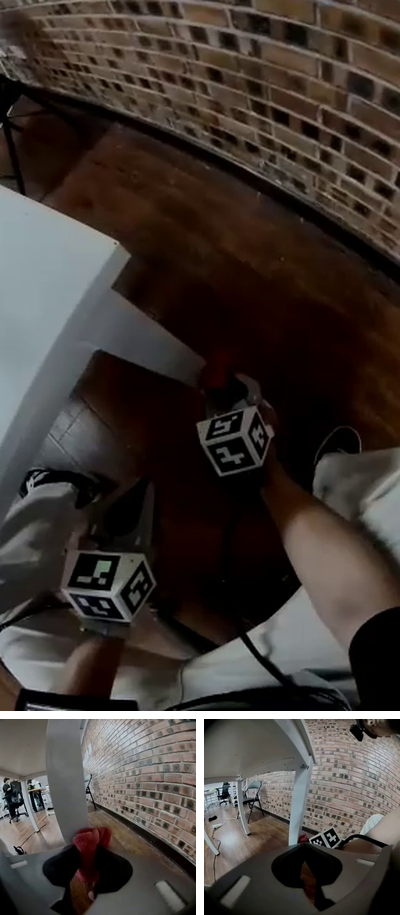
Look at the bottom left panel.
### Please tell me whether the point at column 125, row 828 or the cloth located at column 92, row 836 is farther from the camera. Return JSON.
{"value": "point at column 125, row 828"}

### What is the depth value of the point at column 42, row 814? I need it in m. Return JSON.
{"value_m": 1.313}

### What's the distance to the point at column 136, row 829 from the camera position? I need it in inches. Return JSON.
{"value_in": 24.0}

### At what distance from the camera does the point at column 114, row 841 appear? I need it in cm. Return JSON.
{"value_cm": 54.1}

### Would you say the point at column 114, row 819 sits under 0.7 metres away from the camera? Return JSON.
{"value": false}

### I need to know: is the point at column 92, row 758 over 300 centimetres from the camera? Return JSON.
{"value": false}

